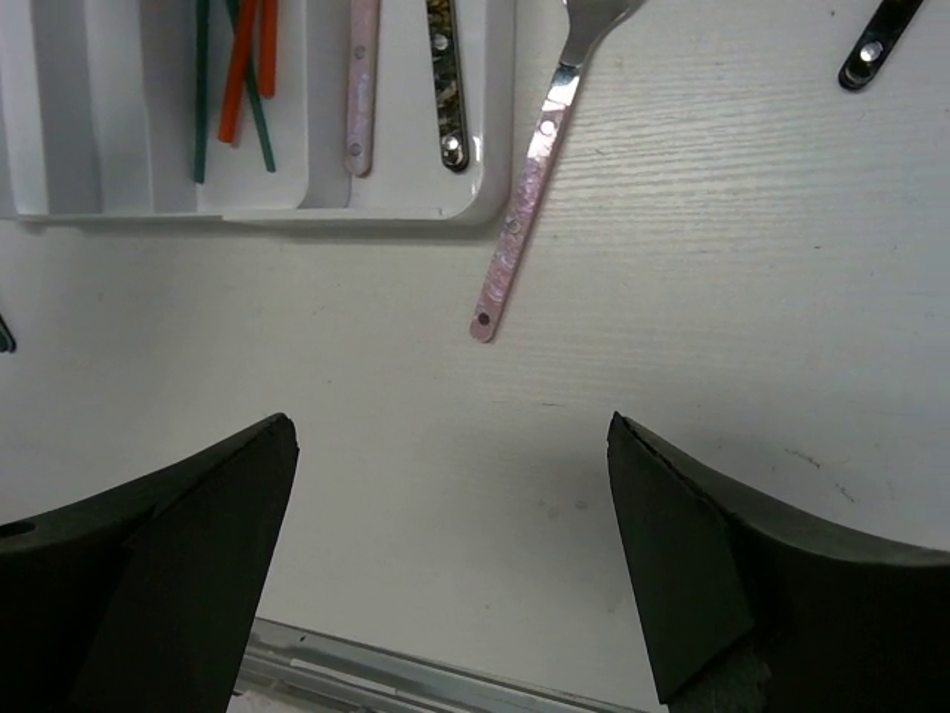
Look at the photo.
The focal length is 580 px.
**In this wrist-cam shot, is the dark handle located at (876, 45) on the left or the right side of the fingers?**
Right.

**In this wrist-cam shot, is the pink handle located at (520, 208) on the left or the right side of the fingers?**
Right.

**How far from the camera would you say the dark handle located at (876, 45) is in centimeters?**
Approx. 21.9 cm.

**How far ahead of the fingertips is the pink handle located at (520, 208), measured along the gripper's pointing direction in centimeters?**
Approx. 14.6 cm.

